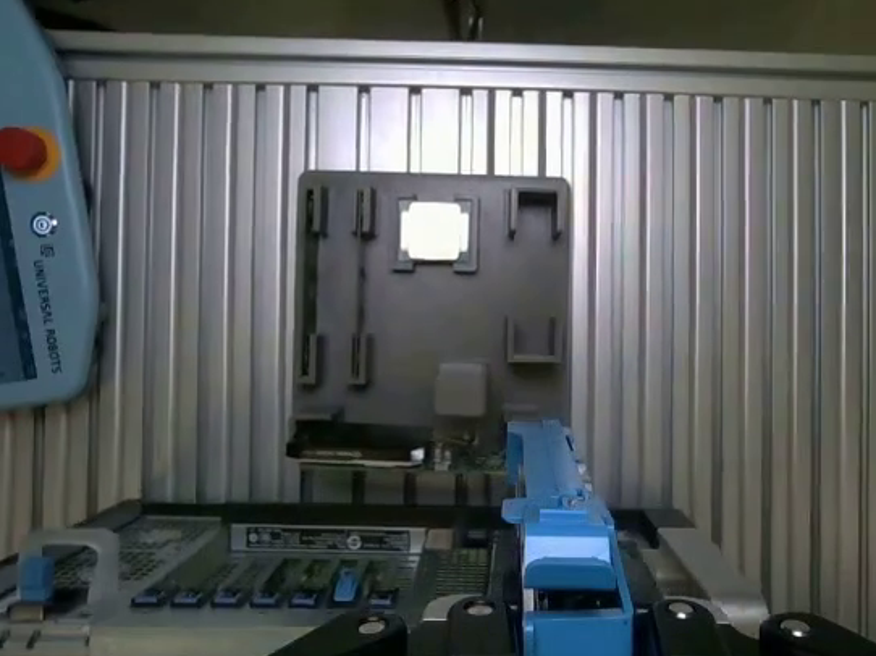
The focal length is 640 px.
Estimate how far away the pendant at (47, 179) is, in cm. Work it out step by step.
Real span ≈ 25.3 cm
Endpoints: (47, 42), (47, 403)
Span in the image = 403 - 42 = 361 px
Depth = focal length · real span / span in the image = 640 · 25.3 / 361 = 44.9 cm
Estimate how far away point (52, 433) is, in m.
0.471
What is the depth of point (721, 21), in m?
1.377
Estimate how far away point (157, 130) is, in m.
0.480
